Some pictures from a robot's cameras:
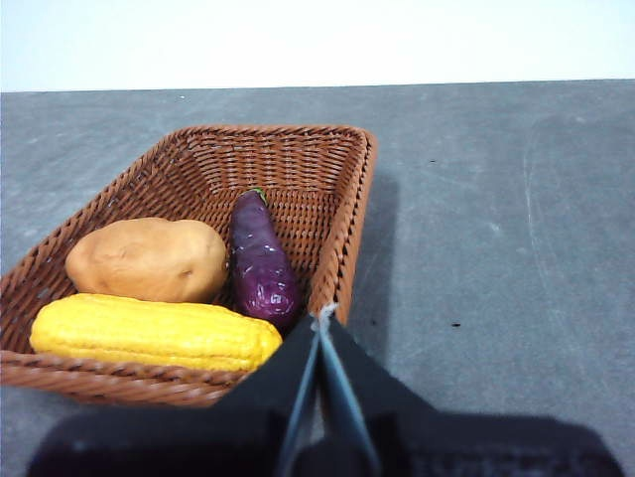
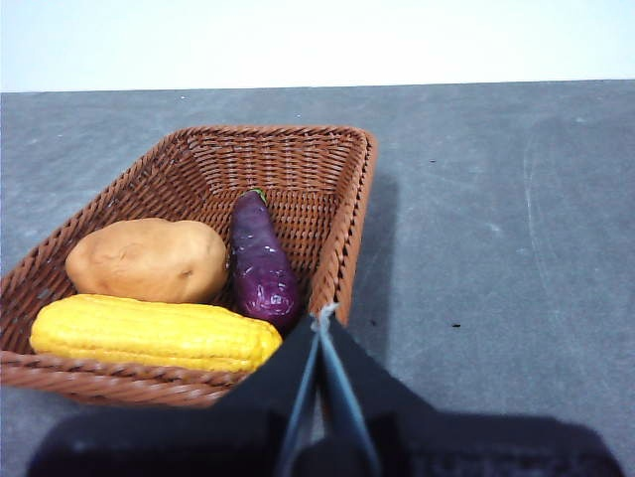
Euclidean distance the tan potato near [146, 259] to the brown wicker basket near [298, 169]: 19 centimetres
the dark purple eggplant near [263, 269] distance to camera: 26 centimetres
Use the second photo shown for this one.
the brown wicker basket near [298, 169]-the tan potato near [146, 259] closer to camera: the tan potato
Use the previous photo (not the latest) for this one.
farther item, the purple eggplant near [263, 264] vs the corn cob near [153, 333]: the purple eggplant
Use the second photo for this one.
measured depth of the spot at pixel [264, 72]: 72 centimetres
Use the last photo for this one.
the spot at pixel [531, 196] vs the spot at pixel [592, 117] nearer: the spot at pixel [531, 196]
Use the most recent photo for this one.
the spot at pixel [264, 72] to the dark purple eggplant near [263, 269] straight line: 54 centimetres
